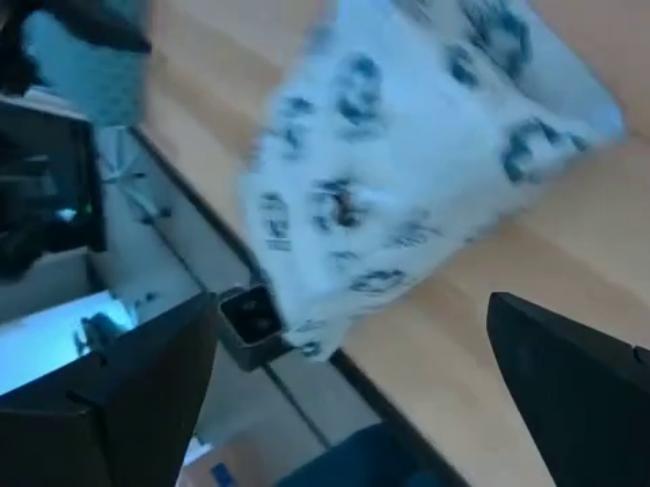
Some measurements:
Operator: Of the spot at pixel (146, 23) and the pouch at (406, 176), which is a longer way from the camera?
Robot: Looks like the spot at pixel (146, 23).
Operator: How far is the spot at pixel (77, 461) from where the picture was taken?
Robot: It's about 53 mm away.
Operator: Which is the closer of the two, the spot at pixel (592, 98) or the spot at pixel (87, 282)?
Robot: The spot at pixel (592, 98).
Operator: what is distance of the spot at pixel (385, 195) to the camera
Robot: The depth is 150 mm.
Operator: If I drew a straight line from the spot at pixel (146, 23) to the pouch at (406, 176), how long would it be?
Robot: approx 335 mm
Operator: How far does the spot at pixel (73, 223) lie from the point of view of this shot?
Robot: I'd estimate 654 mm.
